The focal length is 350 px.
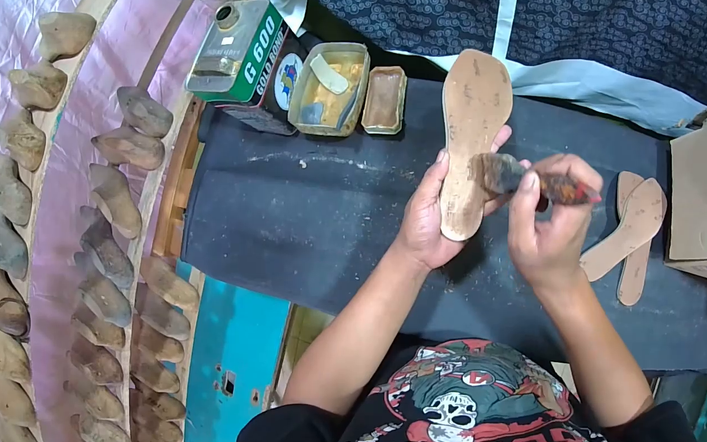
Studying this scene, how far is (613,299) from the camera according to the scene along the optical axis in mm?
468

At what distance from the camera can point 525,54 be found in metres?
0.569

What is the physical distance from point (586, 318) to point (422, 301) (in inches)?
12.22

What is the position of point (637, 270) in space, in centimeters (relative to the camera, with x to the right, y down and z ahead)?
(49.2, 8.2, 44.7)

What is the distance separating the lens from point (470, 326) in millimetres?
517

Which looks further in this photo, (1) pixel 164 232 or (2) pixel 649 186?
(1) pixel 164 232

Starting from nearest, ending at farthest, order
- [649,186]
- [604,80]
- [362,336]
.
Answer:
1. [362,336]
2. [649,186]
3. [604,80]

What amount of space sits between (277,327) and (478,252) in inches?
23.60

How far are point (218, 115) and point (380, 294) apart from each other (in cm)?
56.2

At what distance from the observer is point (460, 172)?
13.84 inches

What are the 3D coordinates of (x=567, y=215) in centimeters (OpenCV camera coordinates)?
(16.4, -0.7, 22.9)

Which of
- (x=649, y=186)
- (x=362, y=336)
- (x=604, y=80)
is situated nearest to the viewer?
(x=362, y=336)

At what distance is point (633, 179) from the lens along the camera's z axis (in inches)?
18.35

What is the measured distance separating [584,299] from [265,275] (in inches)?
21.09

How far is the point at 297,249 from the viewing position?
0.626 metres

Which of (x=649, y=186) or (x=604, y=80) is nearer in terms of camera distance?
(x=649, y=186)

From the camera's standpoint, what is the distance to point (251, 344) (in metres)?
0.923

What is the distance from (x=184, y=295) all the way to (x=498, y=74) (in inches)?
27.80

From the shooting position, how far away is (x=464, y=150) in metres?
0.350

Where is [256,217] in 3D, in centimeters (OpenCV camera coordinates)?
(-19.1, -0.8, 65.8)

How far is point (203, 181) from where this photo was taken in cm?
70.7

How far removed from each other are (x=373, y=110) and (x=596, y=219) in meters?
0.457
